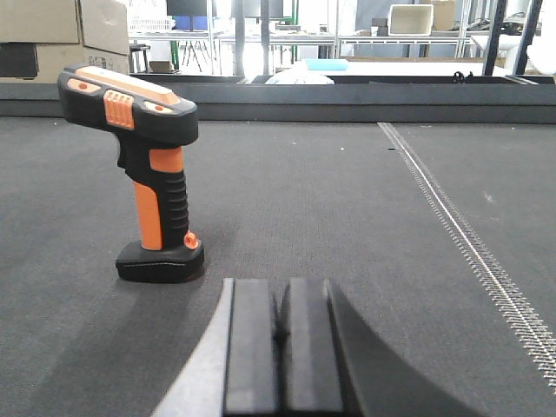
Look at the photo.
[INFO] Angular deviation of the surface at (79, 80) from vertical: 56°
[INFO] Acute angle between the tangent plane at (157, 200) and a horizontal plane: 86°
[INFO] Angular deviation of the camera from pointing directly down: 65°
